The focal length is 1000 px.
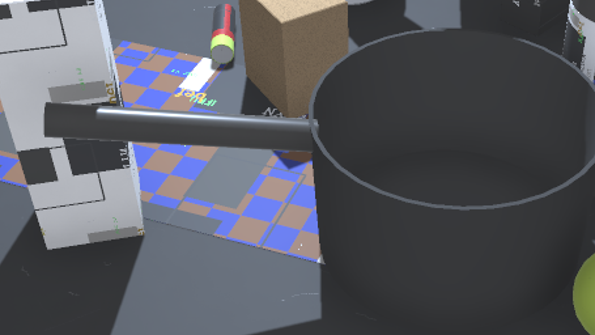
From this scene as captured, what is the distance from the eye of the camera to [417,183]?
78.1 centimetres

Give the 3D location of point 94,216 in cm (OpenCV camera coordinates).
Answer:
(-14.6, 3.6, 73.8)

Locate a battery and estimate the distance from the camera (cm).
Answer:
(222, 34), 92.5 cm

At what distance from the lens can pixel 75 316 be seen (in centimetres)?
70.0

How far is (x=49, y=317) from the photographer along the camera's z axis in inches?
27.56

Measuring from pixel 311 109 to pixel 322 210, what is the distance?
0.069 metres

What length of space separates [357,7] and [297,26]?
0.666 feet

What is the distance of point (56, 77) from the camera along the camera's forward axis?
660 millimetres

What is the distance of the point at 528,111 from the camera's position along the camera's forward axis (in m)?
0.755

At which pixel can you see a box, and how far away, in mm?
[58, 64], 654 mm

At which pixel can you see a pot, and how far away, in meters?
(425,148), 0.810 meters

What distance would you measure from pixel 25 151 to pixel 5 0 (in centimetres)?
11.2

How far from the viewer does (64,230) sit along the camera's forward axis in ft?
2.433

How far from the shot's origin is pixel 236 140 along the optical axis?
0.656 meters

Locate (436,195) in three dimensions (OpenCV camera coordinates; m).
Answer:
(0.107, 0.022, 0.769)

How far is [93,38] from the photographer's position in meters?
0.647
